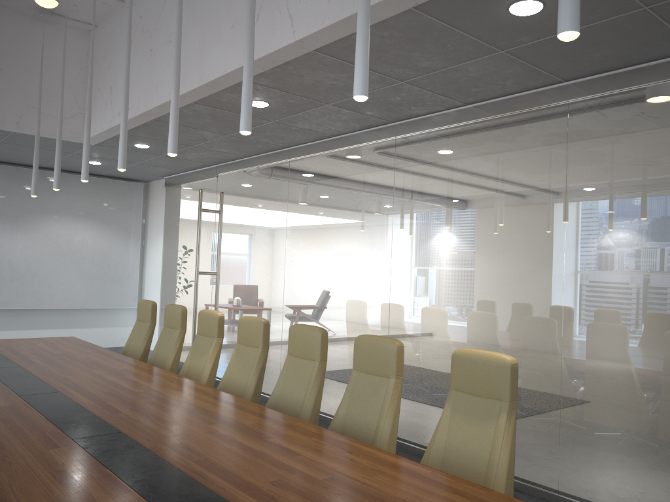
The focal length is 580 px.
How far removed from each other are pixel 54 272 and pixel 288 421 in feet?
27.5

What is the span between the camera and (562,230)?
191 inches

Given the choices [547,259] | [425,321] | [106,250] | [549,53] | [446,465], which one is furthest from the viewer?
[106,250]

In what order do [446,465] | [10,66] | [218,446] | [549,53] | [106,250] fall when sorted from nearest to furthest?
1. [218,446]
2. [446,465]
3. [549,53]
4. [10,66]
5. [106,250]

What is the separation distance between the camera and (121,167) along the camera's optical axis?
492 cm

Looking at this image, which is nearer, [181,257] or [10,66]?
[10,66]

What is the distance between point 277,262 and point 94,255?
4.72 m

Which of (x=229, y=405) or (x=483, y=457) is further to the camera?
(x=229, y=405)

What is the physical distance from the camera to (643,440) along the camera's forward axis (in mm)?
4277

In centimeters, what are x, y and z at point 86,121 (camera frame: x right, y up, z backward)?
(-245, 128, -571)

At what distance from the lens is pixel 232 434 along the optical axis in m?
3.27

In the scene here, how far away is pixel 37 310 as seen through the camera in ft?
34.3

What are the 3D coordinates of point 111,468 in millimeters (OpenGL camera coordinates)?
(-1018, -994, -2643)

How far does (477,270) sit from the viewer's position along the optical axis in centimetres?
548

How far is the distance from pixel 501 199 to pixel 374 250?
5.60 ft

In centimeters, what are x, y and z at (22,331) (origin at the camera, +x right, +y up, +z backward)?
(-555, -142, -1030)

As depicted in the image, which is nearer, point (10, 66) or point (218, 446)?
point (218, 446)

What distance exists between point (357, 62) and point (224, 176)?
6899 millimetres

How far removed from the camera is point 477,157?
219 inches

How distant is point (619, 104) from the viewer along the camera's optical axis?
4.55 metres

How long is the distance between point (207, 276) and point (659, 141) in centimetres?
702

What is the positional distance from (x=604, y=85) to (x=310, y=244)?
13.0 feet

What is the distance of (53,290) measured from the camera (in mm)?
10450
